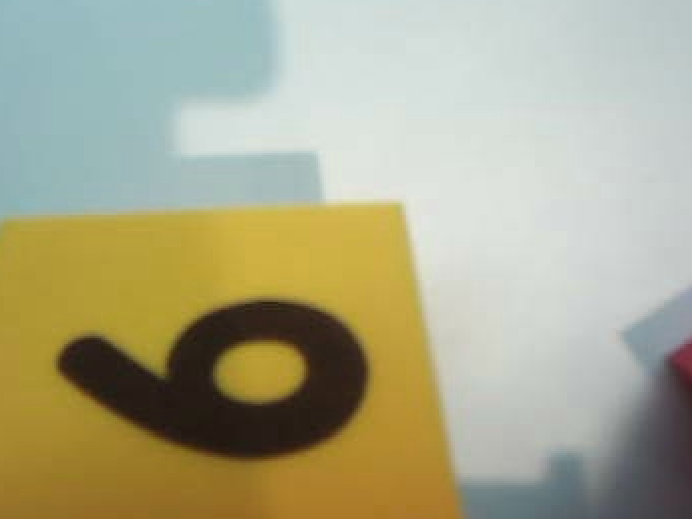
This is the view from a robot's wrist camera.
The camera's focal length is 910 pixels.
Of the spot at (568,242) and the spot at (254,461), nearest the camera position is the spot at (254,461).
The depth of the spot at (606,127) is 0.163 metres.
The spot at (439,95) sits 0.161 metres from the camera.
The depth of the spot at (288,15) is 0.158 metres.
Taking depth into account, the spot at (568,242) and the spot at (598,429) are 0.036 metres apart.
